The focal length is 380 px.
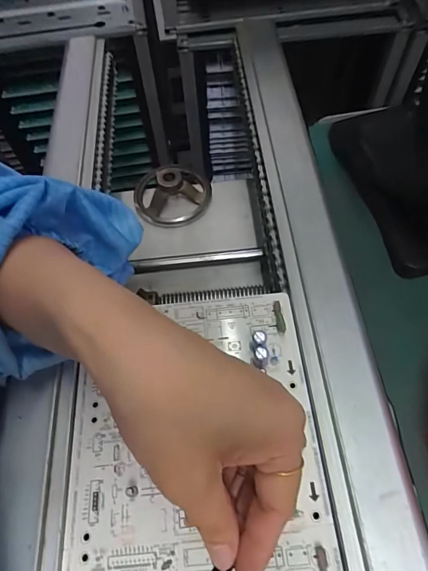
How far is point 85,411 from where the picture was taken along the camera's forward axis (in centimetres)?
26.1

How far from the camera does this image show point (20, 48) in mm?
535

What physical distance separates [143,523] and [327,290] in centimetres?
19.5

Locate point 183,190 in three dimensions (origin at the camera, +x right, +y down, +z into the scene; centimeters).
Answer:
(-3.6, -11.2, 45.5)

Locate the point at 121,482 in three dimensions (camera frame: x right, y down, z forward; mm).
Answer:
(-58, 123, 240)

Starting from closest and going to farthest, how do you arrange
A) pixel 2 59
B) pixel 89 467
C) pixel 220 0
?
1. pixel 89 467
2. pixel 220 0
3. pixel 2 59

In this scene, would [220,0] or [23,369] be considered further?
[220,0]

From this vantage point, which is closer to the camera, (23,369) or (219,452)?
(219,452)

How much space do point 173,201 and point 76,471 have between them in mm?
320

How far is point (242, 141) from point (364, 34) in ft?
0.736

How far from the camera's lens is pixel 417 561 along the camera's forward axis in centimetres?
20.5

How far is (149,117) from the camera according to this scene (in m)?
0.692

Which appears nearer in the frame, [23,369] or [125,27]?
[23,369]

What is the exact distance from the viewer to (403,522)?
212 millimetres

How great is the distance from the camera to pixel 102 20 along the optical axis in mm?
554

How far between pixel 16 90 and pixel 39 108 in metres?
0.041

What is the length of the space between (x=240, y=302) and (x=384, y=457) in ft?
0.449

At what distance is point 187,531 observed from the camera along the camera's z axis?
0.739 ft

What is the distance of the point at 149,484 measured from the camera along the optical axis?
0.782 feet

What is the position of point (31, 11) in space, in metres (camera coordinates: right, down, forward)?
(-0.268, -0.402, 0.562)

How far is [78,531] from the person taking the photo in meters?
0.229

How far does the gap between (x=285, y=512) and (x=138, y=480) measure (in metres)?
0.107

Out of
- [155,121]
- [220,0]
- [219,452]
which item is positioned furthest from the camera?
[155,121]
